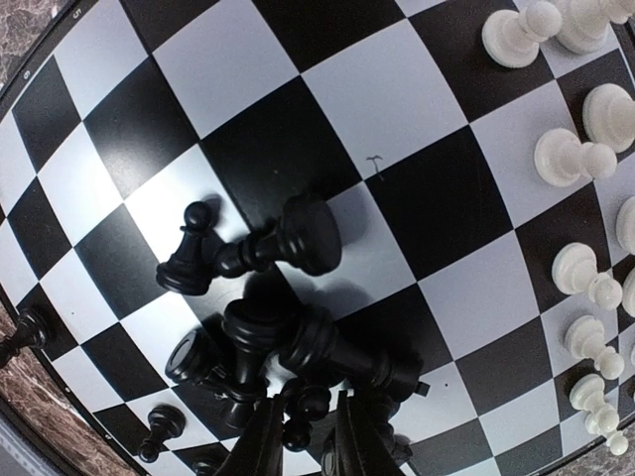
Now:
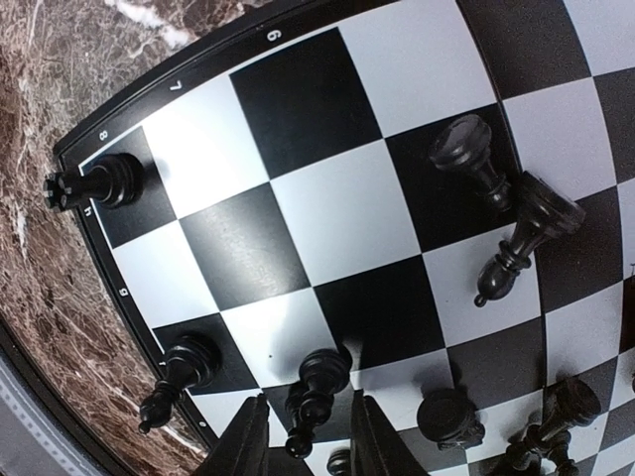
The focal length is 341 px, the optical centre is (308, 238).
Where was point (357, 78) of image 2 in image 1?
[66, 87]
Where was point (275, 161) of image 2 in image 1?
[38, 161]
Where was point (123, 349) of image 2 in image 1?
hidden
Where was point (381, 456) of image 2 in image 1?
on the gripper
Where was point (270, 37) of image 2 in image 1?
[26, 78]
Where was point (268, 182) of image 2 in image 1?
[37, 178]
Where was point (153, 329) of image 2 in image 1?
[17, 308]
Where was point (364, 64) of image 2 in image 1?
[68, 75]
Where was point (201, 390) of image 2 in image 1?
[54, 355]
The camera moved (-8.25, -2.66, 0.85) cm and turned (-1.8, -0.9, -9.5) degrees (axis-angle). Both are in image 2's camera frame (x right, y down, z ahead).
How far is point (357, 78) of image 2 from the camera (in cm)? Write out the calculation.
Match in image 1: (66, 87)
Lens distortion: too large to triangulate
Estimated depth ≈ 7.7 cm
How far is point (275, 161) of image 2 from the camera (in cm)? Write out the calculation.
Match in image 1: (38, 161)
Lens distortion: too large to triangulate
Estimated depth ≈ 8.7 cm
